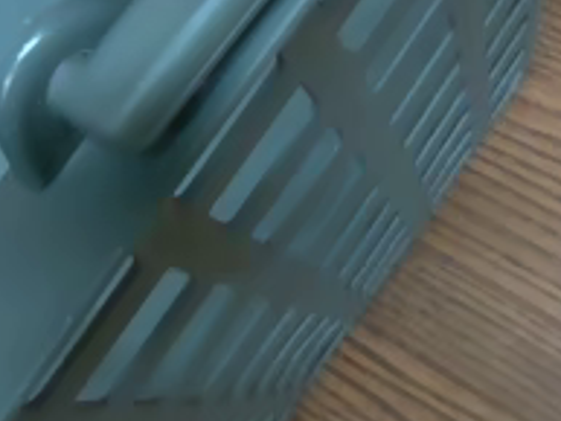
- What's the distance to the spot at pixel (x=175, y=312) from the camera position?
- Estimated at 164 mm.
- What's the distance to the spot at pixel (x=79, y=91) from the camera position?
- Estimated at 111 mm.
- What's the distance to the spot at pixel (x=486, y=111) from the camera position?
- Estimated at 321 mm.
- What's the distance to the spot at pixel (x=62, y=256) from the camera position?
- Estimated at 121 mm.
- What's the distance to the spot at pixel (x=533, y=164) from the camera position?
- Estimated at 358 mm.
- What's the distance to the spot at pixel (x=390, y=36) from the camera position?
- Estimated at 177 mm.
